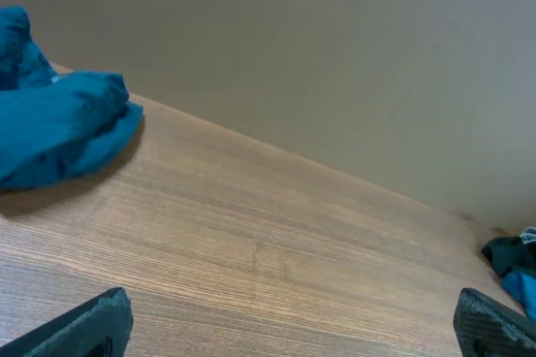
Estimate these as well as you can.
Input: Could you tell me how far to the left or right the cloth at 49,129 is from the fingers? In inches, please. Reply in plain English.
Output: To be in line with the cloth at 49,129, the fingertips should slide 8.6 inches to the left.
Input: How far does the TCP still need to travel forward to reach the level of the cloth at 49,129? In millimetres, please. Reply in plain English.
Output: The gripper's remaining advance to be level with the cloth at 49,129 is 214 millimetres.
